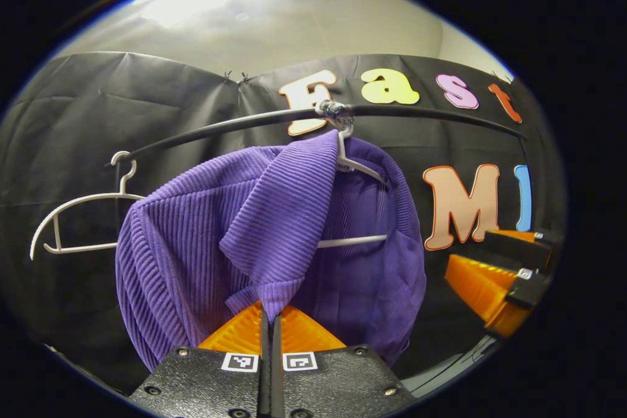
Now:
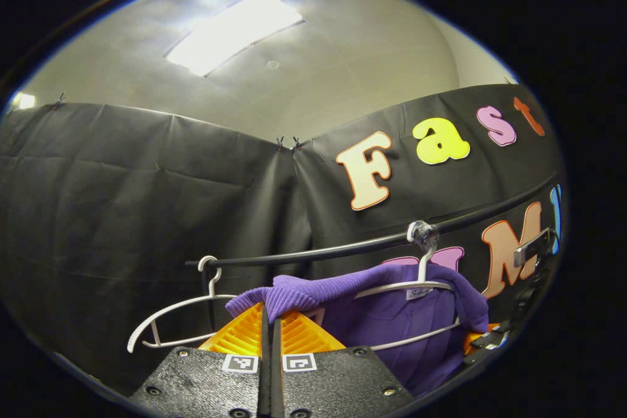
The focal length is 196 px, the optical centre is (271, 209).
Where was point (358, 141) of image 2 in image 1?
[303, 76]
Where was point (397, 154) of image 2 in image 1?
[340, 90]
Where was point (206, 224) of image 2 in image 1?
[136, 141]
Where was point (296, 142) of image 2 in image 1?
[244, 77]
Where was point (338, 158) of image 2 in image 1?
[281, 89]
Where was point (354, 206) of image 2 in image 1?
[291, 131]
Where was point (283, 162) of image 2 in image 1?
[226, 92]
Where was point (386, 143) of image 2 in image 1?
[331, 80]
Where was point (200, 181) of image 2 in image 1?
[137, 103]
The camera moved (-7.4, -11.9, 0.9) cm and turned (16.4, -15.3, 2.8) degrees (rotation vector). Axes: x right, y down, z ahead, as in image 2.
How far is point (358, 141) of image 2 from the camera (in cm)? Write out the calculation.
Match in image 1: (303, 76)
Lens distortion: too large to triangulate
Depth ≈ 76.6 cm
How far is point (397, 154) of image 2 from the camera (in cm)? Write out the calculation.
Match in image 1: (340, 90)
Lens distortion: too large to triangulate
Depth ≈ 62.2 cm
